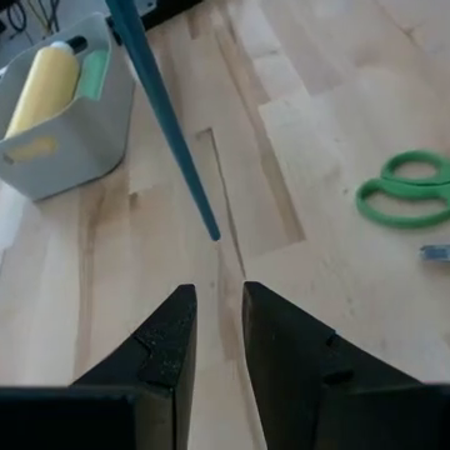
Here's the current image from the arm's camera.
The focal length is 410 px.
claw tip to the yellow bottle located at <44, 86> distance	37 cm
Vertical direction from the gripper's centerline to the green bottle located at <94, 73> in wrist view	up
measured fingertip distance to the grey bin located at <59, 143>	29 cm
fingers to the green bottle located at <94, 73> forward along the gripper's axis	37 cm
the green bottle located at <94, 73> L/R of the gripper	left
